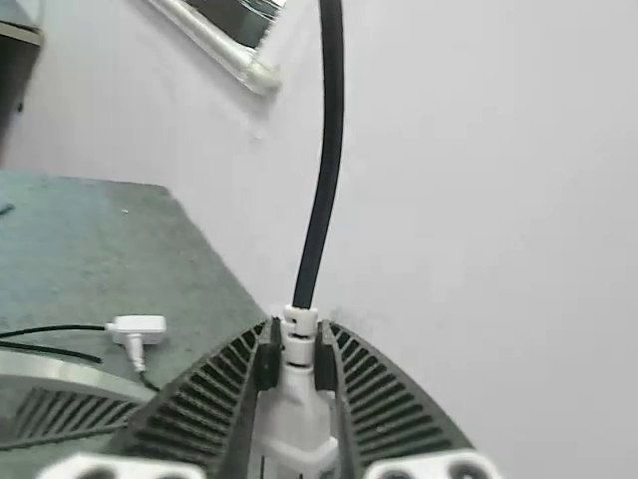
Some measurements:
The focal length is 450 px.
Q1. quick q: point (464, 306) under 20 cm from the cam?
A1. No

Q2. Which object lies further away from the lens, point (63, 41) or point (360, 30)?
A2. Point (63, 41)

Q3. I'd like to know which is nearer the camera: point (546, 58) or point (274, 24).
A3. Point (546, 58)

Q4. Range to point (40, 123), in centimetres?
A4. About 93.2 cm

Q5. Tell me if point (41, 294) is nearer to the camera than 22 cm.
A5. No

